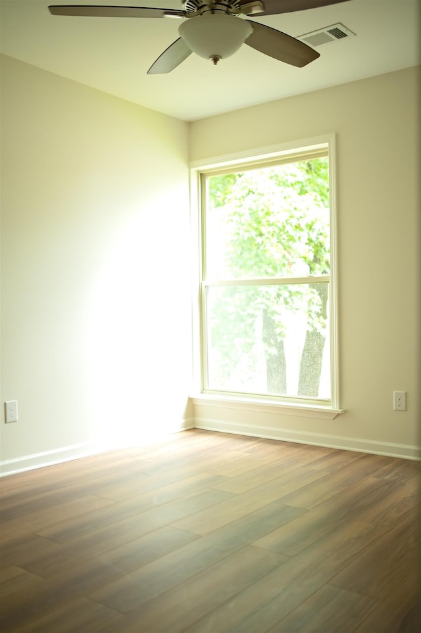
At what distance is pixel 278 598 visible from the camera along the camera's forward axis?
198 cm

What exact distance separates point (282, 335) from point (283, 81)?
1.76 m

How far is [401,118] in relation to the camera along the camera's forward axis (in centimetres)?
376

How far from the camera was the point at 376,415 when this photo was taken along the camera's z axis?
3.90 meters

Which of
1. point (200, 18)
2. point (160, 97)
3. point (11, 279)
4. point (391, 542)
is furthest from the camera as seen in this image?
point (160, 97)

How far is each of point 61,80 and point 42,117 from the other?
0.99ft

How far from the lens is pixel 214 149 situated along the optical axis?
15.4ft

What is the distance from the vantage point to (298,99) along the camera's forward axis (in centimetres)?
421

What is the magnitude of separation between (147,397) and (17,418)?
1.12 m

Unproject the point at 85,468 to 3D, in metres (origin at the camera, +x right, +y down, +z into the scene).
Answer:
(-0.77, 0.94, 3.66)

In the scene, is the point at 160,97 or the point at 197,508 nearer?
the point at 197,508

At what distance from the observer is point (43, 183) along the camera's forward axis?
3.71 metres

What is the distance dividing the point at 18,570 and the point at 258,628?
98 centimetres

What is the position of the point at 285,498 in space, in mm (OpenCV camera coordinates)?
(383, 926, 3010)

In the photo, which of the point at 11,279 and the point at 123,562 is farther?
the point at 11,279

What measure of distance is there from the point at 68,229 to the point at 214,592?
2.55m

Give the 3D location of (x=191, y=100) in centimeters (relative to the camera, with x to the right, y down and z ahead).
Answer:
(-14, -155, 426)

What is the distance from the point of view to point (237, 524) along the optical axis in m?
2.67

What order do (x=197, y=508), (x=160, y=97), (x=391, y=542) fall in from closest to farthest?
(x=391, y=542)
(x=197, y=508)
(x=160, y=97)

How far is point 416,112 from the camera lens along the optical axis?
3.71m

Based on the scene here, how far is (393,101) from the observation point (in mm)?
3791

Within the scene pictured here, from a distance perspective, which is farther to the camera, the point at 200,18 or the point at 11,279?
the point at 11,279

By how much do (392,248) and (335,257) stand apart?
15.8 inches
